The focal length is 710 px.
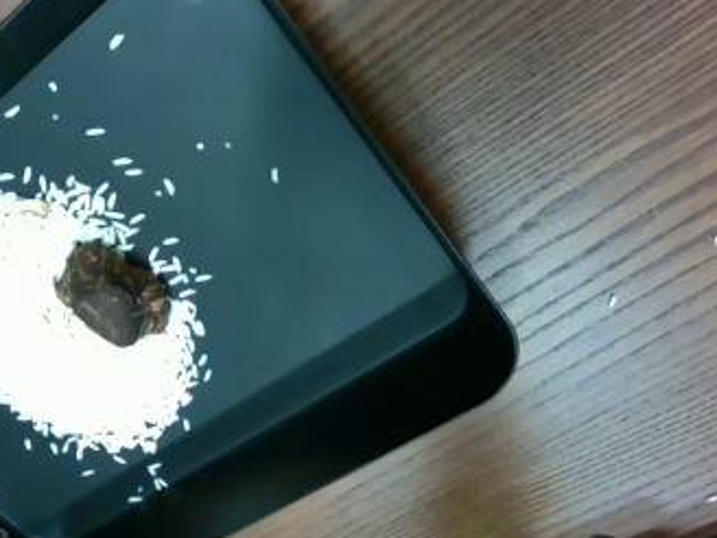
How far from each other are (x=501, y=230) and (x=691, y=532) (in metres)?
0.189

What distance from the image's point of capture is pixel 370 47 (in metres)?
0.235

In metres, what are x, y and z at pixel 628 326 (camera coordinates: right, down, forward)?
(0.105, 0.023, 0.287)

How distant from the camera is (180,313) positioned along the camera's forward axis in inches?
10.86

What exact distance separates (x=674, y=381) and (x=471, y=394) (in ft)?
0.324

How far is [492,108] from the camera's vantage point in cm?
24.6

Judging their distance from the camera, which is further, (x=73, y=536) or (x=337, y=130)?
(x=73, y=536)

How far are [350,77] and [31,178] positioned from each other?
4.69 inches

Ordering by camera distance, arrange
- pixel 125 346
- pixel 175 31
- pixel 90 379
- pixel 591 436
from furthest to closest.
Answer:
pixel 591 436 → pixel 90 379 → pixel 125 346 → pixel 175 31

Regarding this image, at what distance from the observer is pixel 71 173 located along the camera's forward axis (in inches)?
9.75

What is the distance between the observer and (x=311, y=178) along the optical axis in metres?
0.253

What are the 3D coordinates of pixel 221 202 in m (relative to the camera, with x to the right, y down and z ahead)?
(-0.050, -0.024, 0.255)

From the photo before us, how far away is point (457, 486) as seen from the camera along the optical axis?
1.066 feet

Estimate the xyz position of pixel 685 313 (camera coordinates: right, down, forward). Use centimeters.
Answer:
(12.5, 1.8, 28.5)

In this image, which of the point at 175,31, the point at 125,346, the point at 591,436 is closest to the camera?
the point at 175,31

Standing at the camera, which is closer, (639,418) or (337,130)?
(337,130)

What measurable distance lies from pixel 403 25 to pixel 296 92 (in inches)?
1.58

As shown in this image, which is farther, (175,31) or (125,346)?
(125,346)

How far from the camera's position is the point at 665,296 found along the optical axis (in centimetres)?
28.1

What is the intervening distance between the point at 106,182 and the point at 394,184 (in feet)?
0.338

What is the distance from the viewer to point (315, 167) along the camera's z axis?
0.824 feet

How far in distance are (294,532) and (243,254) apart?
152 mm

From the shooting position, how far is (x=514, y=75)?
241 mm
